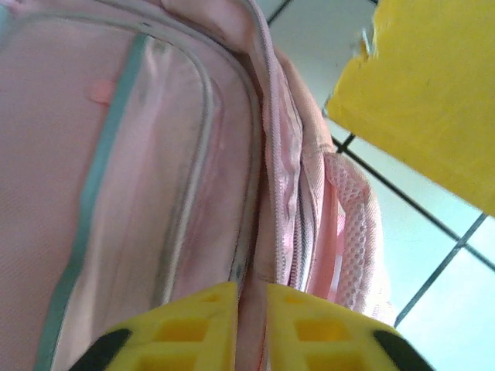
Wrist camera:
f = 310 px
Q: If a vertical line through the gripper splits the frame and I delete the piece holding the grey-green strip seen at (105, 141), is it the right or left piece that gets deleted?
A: left
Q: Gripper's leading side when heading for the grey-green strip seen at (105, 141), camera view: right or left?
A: left
